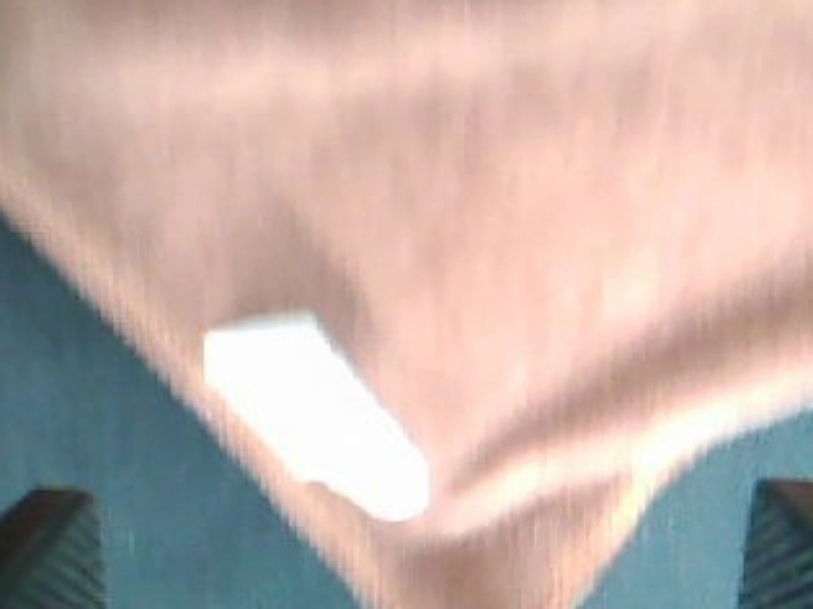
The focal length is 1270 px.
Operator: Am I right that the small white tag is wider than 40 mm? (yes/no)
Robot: No
